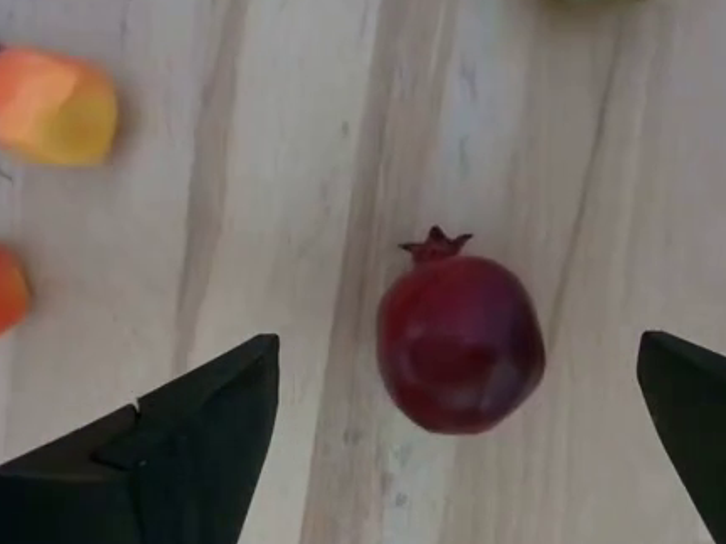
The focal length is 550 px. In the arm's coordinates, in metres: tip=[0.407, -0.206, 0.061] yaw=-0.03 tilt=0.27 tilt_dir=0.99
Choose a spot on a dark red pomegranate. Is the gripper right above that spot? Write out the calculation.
Dark red pomegranate: pixel (462, 339)
Spot straight below the gripper: (435, 325)
Offset right in the image ≈ 0.006 m
Offset up in the image ≈ -0.003 m
Image right, in the arm's axes = (cos(yaw), sin(yaw)) = (cos(-0.03), sin(-0.03)) = (1.000, -0.030)
Image up, in the arm's axes = (-sin(yaw), cos(yaw)) = (0.030, 1.000)
Move = offset right × image right + offset up × image up = 0.006 × (1.000, -0.030) + (-0.003) × (0.030, 1.000) = (0.006, -0.003) m
New position = tip + move = (0.407, -0.206) + (0.006, -0.003) = (0.413, -0.209) m
Distance to move = √(0.006² + (-0.003)²) = 0.007 m
Lined up (within 0.02 m)? 0.007 < 0.02, so yes
